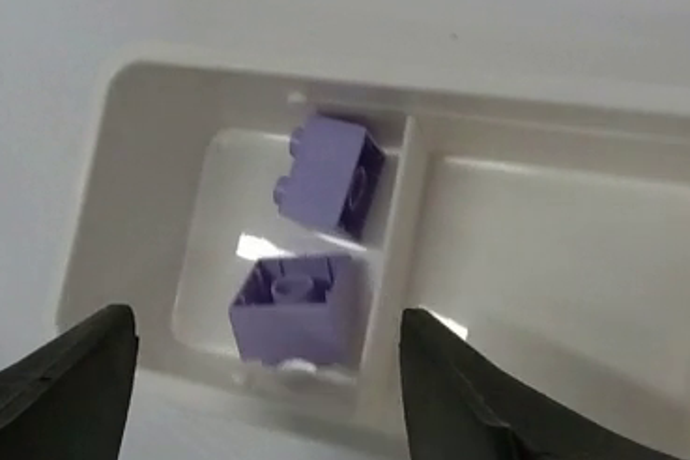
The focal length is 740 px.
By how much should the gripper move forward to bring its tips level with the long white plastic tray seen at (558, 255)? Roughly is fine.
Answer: 5 centimetres
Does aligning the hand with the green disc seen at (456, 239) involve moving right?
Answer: can't see any green disc
